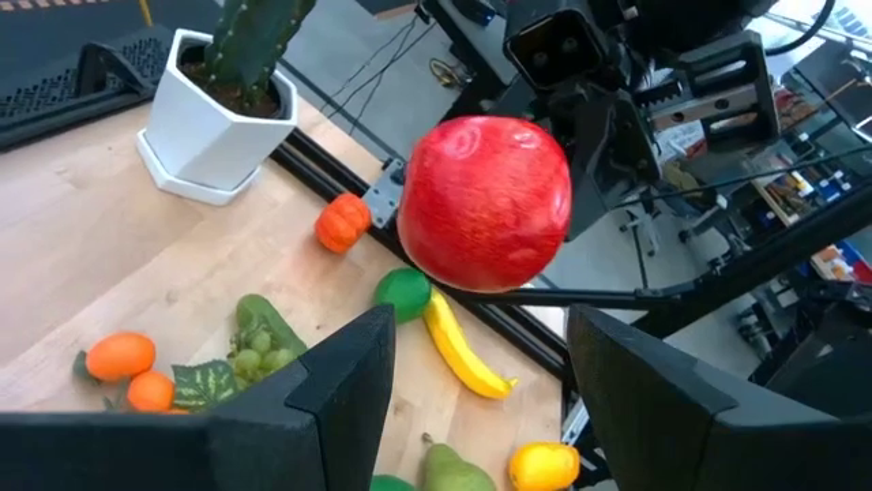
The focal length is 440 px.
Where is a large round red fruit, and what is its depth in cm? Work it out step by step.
Position in the image: (487, 203)
Opposite edges: (471, 291), (500, 116)
Apparent span = √((500 - 471)² + (291 - 116)²) = 177 px
True span ≈ 7.3 cm
Distance = focal length × true span / apparent span = 440 × 7.3 / 177 = 18.1 cm
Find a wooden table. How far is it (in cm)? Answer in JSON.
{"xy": [82, 278], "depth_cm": 38.5}
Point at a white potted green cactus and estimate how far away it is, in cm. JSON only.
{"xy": [220, 96], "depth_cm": 43.9}
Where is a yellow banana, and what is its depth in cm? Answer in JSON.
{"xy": [462, 349], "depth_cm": 58.3}
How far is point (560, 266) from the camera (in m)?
2.902
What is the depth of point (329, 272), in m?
0.565
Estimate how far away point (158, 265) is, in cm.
43.6
